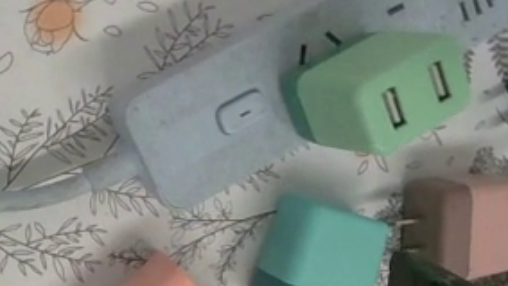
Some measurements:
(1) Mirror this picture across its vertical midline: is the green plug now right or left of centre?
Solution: Left
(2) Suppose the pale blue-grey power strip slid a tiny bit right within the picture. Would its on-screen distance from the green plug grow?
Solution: No
